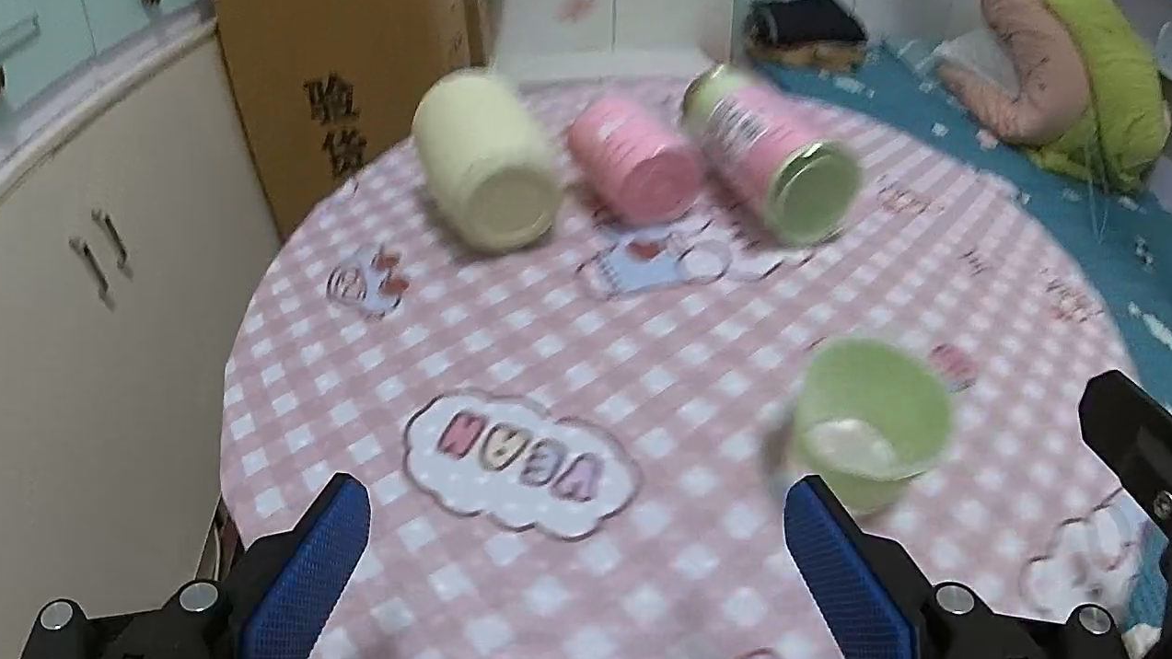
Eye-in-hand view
Prompt: If the camera image were flipped horizontally, on which side of the light green plastic cup seen at (870,424) would the cream cylinder seen at (486,158) appear, right or left?
Response: right

Prompt: With the camera held level facing north, which way from centre lies the light green plastic cup seen at (870,424), west or east?
Response: east

Prompt: Printing this photo line by line beginning at the top, would the light green plastic cup seen at (870,424) start printing later than the small pink can seen at (640,163)?
Response: yes

Prompt: Counting pixel rows from the top of the image, which of the light green plastic cup seen at (870,424) or the cream cylinder seen at (486,158) has the lower row index?
Response: the cream cylinder

